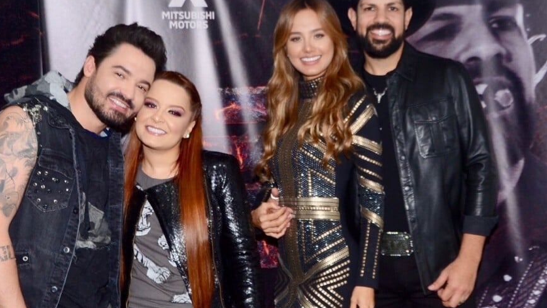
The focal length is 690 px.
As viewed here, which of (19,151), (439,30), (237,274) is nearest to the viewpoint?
(19,151)

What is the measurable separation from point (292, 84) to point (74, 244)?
1197 millimetres

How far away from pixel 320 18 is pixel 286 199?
776 millimetres

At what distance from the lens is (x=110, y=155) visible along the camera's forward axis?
2.69m

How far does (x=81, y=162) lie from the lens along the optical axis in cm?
253

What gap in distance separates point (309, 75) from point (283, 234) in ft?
2.25

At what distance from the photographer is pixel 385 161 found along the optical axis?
312 cm

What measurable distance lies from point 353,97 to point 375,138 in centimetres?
20

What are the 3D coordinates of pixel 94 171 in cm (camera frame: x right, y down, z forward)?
(-68, 7, 260)

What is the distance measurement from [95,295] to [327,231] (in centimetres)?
95

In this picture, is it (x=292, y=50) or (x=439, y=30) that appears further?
(x=439, y=30)

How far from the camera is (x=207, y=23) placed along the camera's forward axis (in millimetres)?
3754

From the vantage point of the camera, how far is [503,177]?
12.4 feet

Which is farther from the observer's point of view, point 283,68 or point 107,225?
point 283,68

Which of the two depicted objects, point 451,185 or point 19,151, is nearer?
point 19,151

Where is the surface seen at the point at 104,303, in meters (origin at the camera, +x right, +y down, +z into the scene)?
(-0.64, 0.56, 2.58)

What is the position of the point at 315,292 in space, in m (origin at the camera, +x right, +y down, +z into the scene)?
(0.17, 0.56, 2.81)

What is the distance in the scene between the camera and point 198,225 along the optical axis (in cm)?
265

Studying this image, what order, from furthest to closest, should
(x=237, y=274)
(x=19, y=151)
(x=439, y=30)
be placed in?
(x=439, y=30) → (x=237, y=274) → (x=19, y=151)

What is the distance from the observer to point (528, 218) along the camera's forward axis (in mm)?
3786

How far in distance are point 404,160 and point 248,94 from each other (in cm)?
107

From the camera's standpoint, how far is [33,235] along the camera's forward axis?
7.81 feet

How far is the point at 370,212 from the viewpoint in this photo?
2803mm
